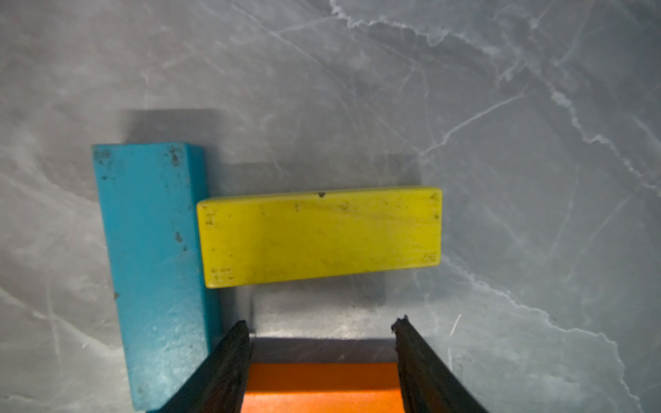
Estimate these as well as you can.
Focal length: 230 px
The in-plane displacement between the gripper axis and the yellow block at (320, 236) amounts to 0.00 meters left and 0.04 meters up.
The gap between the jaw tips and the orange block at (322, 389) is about 0.02 meters.
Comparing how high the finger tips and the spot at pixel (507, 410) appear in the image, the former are higher.
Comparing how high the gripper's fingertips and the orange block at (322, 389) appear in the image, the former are higher.
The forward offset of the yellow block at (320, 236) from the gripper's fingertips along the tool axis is 0.01 meters.
